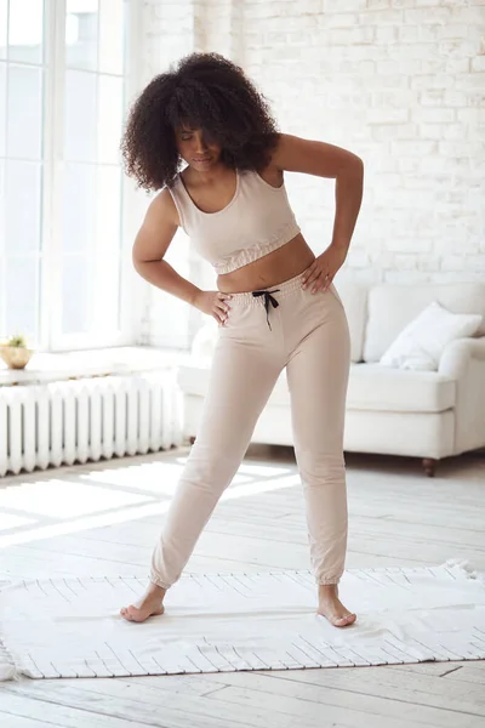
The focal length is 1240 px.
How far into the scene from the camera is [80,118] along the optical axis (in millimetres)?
6441

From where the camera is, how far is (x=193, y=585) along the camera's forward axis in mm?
3547

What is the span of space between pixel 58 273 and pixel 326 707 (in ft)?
13.2

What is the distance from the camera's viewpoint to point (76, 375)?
6.02m

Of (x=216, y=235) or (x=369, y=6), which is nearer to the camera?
(x=216, y=235)

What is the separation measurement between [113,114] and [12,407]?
1.93 meters

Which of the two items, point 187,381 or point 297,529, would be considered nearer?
point 297,529

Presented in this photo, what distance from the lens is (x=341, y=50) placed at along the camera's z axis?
6.79 metres

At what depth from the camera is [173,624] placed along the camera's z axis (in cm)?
314

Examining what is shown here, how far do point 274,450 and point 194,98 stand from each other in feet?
12.3

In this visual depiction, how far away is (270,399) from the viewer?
6.00 metres

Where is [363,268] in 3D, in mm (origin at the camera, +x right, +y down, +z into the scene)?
(663, -523, 6836)

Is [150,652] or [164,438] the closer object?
[150,652]

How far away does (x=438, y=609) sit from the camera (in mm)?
3318

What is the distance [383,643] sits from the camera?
3.02 m

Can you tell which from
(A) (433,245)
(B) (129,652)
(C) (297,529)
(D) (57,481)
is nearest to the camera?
(B) (129,652)

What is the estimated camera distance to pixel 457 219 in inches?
259

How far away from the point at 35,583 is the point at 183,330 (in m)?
3.38

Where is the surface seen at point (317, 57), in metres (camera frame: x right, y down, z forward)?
(0.41, -1.69, 6.87)

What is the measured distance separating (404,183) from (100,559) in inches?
135

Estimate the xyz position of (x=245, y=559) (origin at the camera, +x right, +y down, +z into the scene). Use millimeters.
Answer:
(10, 625, 3967)

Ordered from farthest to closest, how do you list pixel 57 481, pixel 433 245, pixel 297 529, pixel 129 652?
pixel 433 245 > pixel 57 481 > pixel 297 529 > pixel 129 652

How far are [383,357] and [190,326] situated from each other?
1190mm
